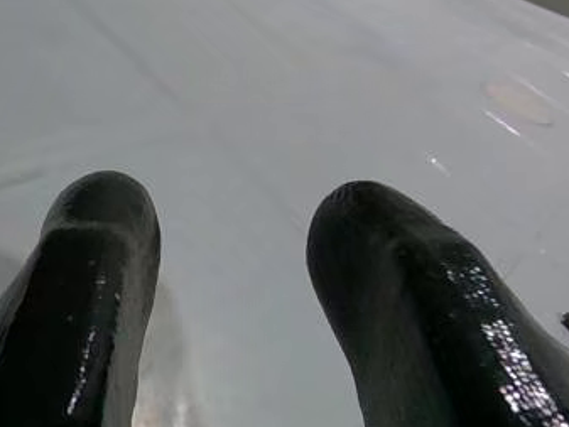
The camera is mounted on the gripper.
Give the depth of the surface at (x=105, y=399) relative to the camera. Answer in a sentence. From the lens, the surface at (x=105, y=399) is about 2.4 inches away.
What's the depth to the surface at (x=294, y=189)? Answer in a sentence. Seen from the camera, the surface at (x=294, y=189) lies at a depth of 10.1 inches.
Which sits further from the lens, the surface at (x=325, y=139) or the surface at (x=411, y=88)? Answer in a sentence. As for the surface at (x=411, y=88) and the surface at (x=325, y=139), the farther away is the surface at (x=411, y=88).
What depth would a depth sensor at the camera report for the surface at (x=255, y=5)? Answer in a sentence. Seen from the camera, the surface at (x=255, y=5) lies at a depth of 16.4 inches.
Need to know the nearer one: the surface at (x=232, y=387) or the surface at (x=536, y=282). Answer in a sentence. Checking the surface at (x=232, y=387) against the surface at (x=536, y=282), the one with less depth is the surface at (x=232, y=387).
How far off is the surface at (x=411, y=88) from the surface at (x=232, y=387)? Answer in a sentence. distance from the surface at (x=232, y=387) to the surface at (x=411, y=88) is roughly 11.1 inches
